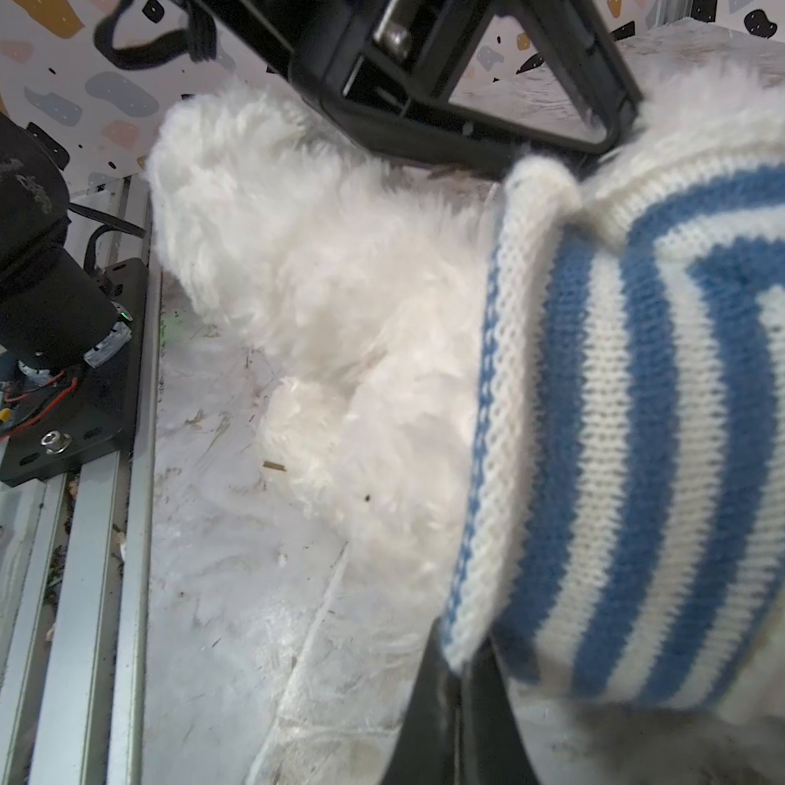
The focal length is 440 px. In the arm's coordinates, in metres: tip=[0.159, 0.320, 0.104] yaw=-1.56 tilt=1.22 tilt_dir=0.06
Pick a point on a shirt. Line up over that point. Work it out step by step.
Shirt: pixel (655, 407)
Going straight down, the gripper lands at: (453, 639)
Offset right in the picture: about 0.038 m
Offset up in the picture: about 0.018 m
Picture right, in the arm's axes = (cos(yaw), sin(yaw)) = (cos(-1.56), sin(-1.56)) = (0.011, -1.000)
Picture up, in the arm's axes = (-sin(yaw), cos(yaw)) = (1.000, 0.011)
Move = offset right * picture right + offset up * picture up = 0.038 * (0.011, -1.000) + 0.018 * (1.000, 0.011) = (0.018, -0.038) m
Target = tip + move = (0.159, 0.320) + (0.018, -0.038) = (0.177, 0.282) m
Length of the move = sqrt(0.018^2 + (-0.038)^2) = 0.042 m
Lined up to begin with (within 0.02 m)? 0.042 >= 0.02, so no
